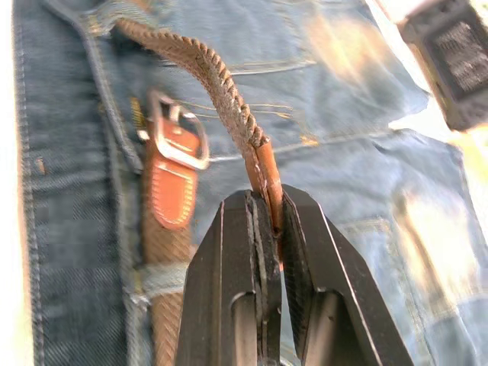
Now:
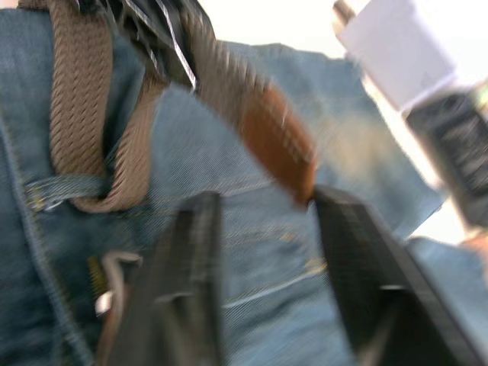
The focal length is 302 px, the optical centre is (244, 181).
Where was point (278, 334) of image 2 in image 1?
hidden
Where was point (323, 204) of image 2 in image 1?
on the gripper
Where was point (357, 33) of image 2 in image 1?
out of view
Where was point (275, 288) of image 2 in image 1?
[275, 150]
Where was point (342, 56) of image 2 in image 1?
out of view
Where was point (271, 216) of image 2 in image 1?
[269, 96]
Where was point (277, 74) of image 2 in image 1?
out of view
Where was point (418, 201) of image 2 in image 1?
[405, 99]
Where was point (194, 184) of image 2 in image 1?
hidden
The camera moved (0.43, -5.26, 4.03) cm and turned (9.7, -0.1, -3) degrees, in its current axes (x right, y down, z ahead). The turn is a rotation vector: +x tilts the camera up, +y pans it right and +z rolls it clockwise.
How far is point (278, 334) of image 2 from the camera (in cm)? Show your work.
Match in image 1: hidden, so can't triangulate
Depth by eye ≈ 18.3 cm
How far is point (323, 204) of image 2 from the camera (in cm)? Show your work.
Match in image 1: it moves with the camera, so can't triangulate
Depth by eye ≈ 8.3 cm
